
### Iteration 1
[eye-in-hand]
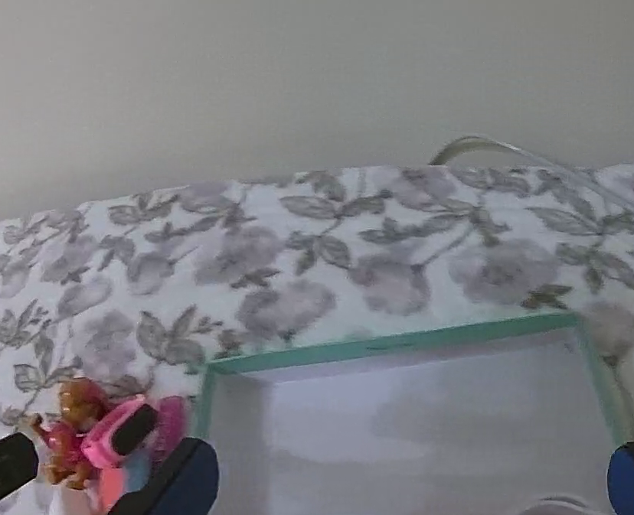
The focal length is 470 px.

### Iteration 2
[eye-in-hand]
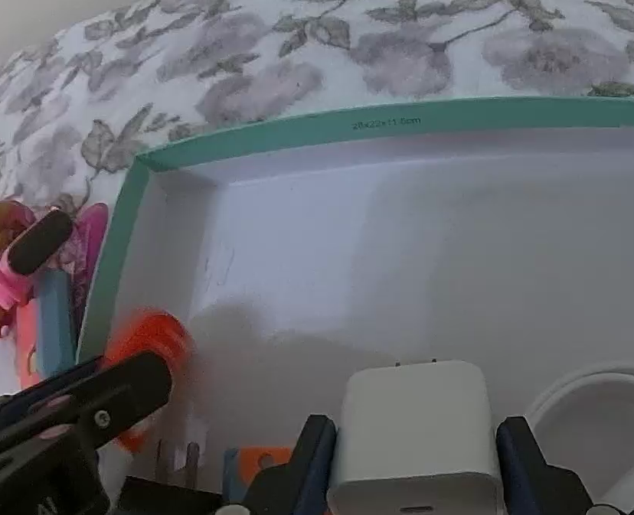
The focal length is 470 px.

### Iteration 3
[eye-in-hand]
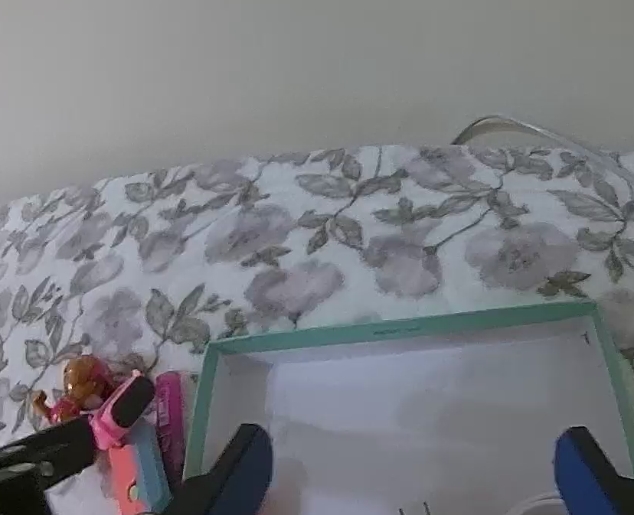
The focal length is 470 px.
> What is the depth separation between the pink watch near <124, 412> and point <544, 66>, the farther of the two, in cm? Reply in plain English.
Seen from the camera, point <544, 66> lies further off than the pink watch near <124, 412> by about 9 cm.
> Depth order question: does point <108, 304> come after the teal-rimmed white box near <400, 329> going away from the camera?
Yes.
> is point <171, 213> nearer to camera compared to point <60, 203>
Yes.
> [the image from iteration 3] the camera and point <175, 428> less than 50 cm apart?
Yes.
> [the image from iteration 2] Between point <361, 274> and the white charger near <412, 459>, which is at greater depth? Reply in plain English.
For point <361, 274> versus the white charger near <412, 459>, the deeper object is point <361, 274>.
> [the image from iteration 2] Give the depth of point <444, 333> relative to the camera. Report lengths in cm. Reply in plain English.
From the lens, point <444, 333> is about 16 cm away.
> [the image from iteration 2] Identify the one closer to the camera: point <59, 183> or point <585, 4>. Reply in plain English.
Between point <59, 183> and point <585, 4>, the one that comes first in depth is point <585, 4>.
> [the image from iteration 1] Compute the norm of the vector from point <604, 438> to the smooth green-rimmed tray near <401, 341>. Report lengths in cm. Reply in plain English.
The segment joining point <604, 438> and the smooth green-rimmed tray near <401, 341> has a length of 13 cm.
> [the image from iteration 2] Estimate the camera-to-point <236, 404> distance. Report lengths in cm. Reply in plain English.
The range from the camera to point <236, 404> is 17 cm.
